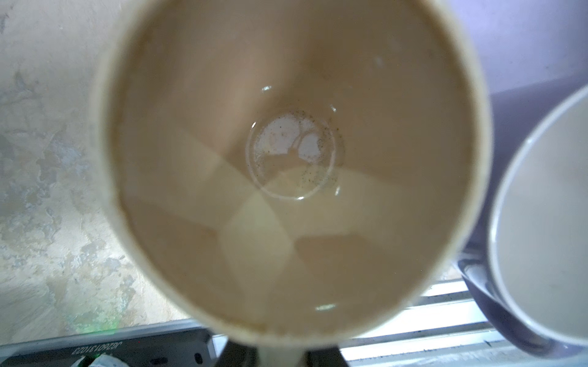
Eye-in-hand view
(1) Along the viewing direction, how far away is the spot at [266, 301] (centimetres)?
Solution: About 5.8 cm.
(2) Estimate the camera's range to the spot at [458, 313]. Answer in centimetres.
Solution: 17.1 cm.
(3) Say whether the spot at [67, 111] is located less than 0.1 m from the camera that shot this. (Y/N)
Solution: N
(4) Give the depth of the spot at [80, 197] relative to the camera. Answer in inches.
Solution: 6.4 in from the camera.
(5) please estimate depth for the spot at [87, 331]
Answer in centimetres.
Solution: Around 18.4 cm.
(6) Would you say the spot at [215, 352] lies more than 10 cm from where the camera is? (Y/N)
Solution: Y
